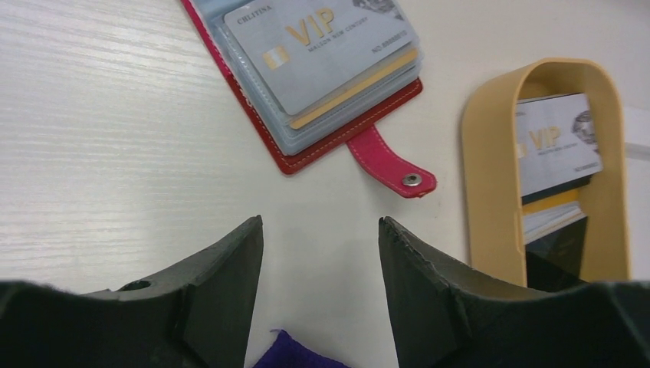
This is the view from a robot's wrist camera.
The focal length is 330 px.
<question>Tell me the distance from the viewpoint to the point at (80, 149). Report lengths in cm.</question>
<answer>14.1 cm</answer>
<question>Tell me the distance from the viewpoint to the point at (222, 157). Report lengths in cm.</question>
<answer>16.3 cm</answer>
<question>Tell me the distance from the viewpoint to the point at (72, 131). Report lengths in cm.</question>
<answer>14.0 cm</answer>
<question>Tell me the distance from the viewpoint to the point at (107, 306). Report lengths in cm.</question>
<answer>4.3 cm</answer>
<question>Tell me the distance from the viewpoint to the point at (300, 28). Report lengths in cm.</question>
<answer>15.8 cm</answer>
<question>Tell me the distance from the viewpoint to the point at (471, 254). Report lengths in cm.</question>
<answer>21.2 cm</answer>
